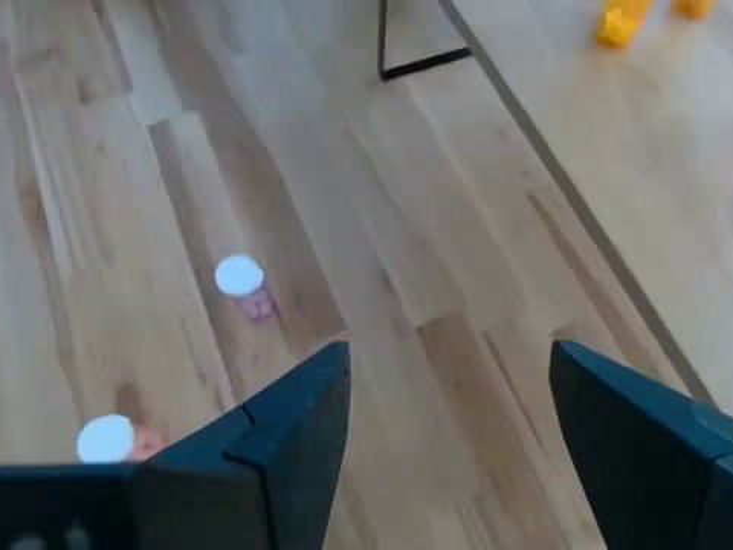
Say the depth of the point at x=648, y=251.
22 cm
Say the depth of the pink bottle at pixel x=243, y=281.
31 cm
Say the depth of the point at x=469, y=359.
35 cm
